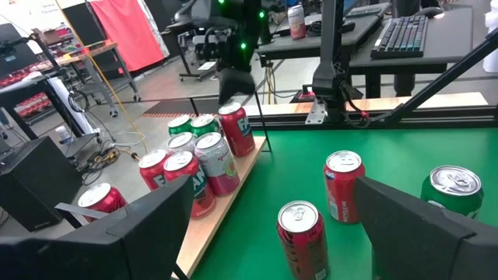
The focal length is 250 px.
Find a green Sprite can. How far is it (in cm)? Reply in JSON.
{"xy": [179, 124], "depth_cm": 58.3}
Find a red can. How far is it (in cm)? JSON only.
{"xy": [345, 167], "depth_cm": 39.5}
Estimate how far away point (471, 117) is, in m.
0.58
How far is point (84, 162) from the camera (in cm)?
283.4
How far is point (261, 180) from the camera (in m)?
0.61
